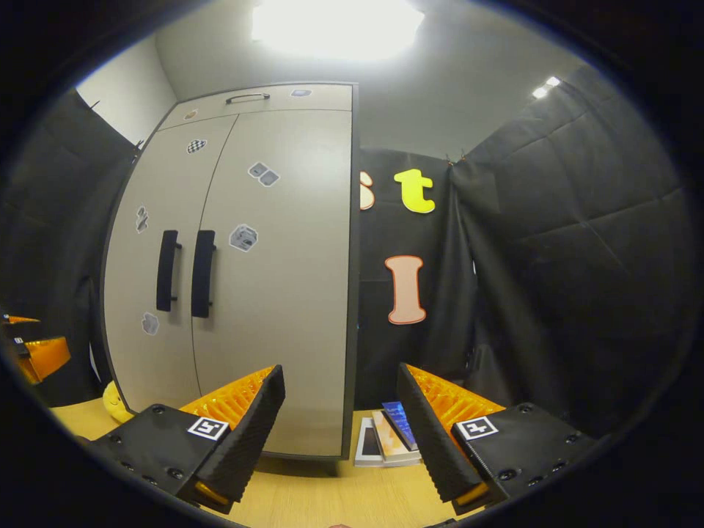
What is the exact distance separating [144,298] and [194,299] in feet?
0.471

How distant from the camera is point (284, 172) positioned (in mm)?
361

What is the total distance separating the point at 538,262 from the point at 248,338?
2.442 feet

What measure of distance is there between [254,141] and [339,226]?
0.261 metres

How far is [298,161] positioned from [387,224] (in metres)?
0.718

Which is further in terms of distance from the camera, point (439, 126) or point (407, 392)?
point (439, 126)

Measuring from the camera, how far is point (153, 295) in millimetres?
307

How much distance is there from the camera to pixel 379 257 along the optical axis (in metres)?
1.007

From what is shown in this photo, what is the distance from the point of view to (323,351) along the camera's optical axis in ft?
1.083

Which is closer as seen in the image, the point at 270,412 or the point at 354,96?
the point at 270,412

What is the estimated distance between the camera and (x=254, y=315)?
0.323 metres

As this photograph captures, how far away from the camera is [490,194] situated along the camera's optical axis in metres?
0.718

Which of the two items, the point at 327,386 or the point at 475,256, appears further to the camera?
the point at 475,256

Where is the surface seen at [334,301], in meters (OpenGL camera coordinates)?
(-0.025, -0.063, -0.342)

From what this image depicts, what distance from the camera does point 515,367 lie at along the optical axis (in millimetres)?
556

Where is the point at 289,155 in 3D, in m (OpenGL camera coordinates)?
(-0.109, 0.219, -0.368)

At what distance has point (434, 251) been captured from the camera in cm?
103.3

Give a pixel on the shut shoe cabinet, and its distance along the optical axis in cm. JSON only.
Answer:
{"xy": [237, 279], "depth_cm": 32.7}
